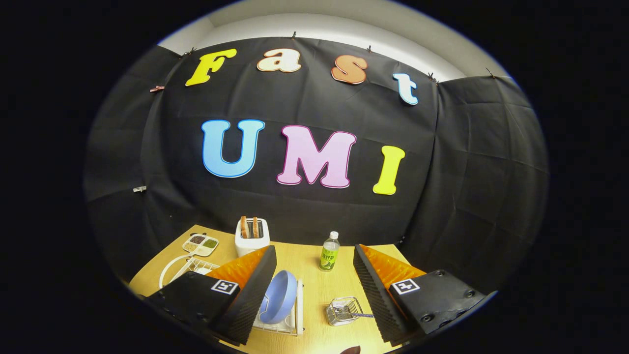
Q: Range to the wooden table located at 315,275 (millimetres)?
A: 511 millimetres.
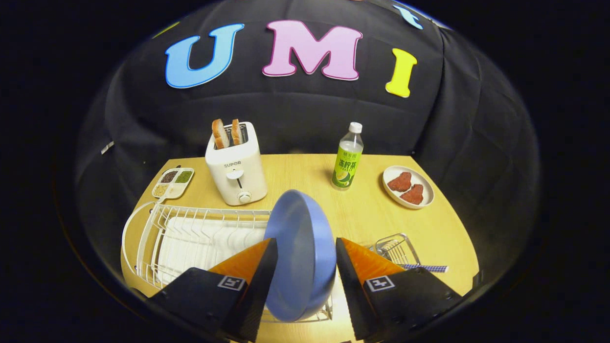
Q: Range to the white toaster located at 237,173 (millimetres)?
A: 299 millimetres.
